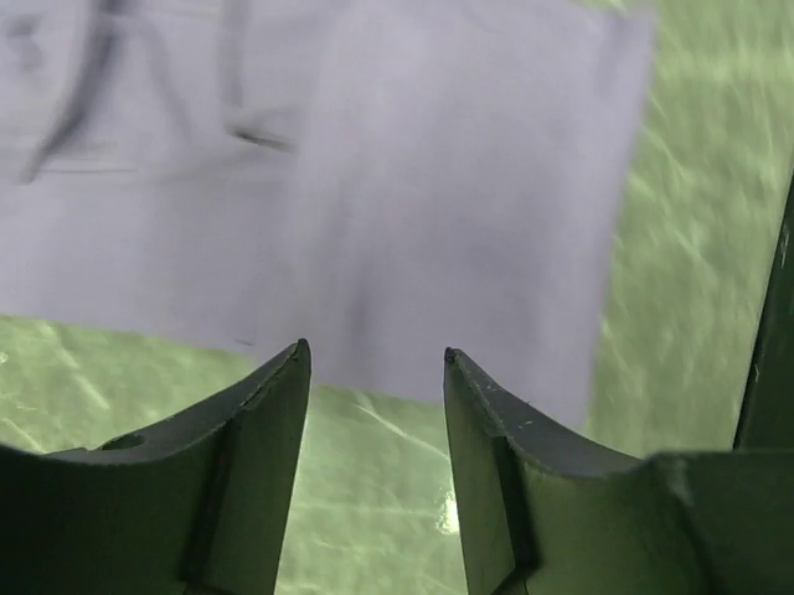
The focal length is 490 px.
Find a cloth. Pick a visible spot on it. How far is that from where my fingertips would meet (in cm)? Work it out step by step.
Where the fingertips would meet: pixel (375, 358), depth ≈ 14.9 cm
Cloth: pixel (459, 179), depth ≈ 28.4 cm
Ahead = object depth − fingertip depth = 28.4 − 14.9 = 13.5 cm
Right of the fingertips ≈ 4.4 cm
Down from the fingertips ≈ -8.9 cm
Distance = √(ahead² + right² + down²) = √(13.5² + 4.4² + (-8.9)²) = 16.8 cm
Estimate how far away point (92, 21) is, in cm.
27.5
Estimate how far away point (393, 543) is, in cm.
28.0
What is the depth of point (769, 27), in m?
0.293
